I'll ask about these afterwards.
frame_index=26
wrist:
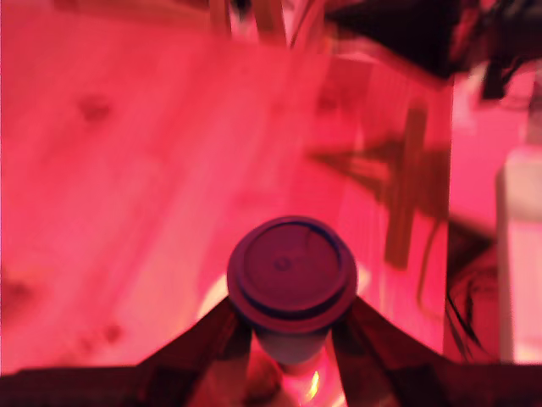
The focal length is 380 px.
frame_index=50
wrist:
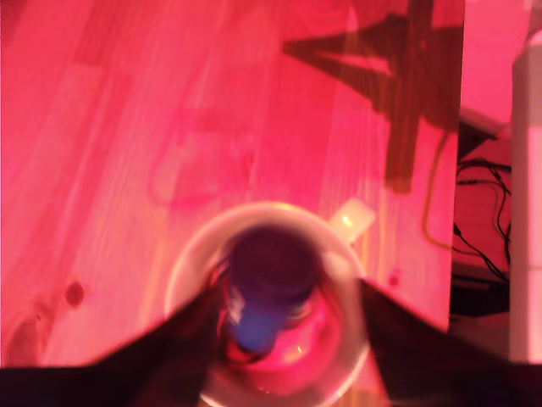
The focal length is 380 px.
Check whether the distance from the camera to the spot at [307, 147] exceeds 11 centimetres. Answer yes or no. Yes.
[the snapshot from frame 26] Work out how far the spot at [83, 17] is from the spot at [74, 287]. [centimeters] 33.8 centimetres.
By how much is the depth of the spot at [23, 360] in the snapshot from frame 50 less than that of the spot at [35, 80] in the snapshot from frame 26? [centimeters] 17.7 centimetres.
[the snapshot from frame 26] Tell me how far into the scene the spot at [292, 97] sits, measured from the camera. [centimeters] 38.5 centimetres.
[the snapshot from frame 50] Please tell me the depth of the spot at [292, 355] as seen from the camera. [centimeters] 21.2 centimetres.
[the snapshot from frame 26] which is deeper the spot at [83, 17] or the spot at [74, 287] The spot at [83, 17].
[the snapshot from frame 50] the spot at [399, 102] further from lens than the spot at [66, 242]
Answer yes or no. Yes.
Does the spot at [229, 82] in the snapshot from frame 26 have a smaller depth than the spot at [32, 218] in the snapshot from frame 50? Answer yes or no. No.
